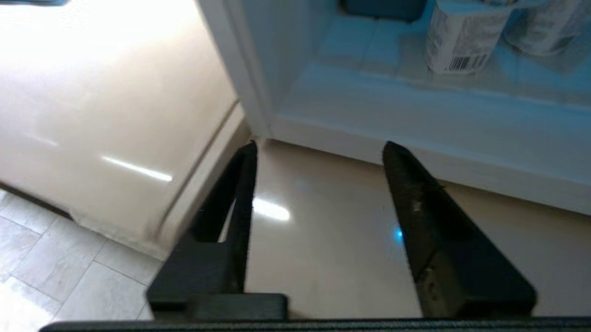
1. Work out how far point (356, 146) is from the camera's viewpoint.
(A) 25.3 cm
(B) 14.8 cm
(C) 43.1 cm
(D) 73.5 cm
(A)
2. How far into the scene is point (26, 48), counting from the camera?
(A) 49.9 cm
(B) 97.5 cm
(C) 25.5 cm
(A)
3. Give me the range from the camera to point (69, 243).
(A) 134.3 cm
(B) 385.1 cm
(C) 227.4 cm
(A)
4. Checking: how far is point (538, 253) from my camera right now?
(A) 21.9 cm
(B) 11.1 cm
(A)
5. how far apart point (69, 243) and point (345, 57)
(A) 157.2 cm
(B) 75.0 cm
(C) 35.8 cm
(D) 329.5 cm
(A)
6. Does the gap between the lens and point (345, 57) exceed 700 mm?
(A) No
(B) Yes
(A)
